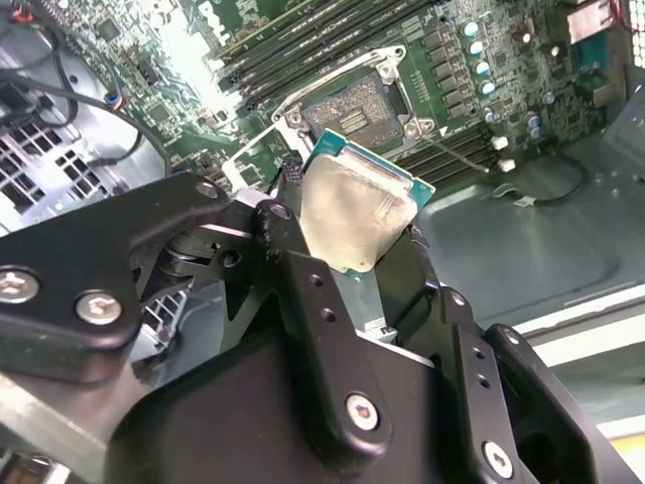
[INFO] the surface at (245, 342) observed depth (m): 0.074
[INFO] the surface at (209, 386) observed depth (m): 0.061
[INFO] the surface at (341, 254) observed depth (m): 0.156
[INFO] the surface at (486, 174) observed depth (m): 0.310
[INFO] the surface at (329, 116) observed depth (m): 0.283
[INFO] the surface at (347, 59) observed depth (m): 0.265
